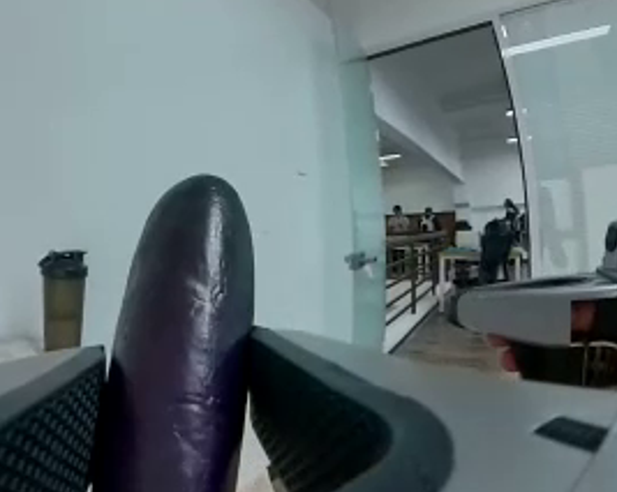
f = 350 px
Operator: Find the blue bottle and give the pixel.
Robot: No blue bottle visible.
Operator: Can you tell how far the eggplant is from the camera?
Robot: Roughly 99 mm.
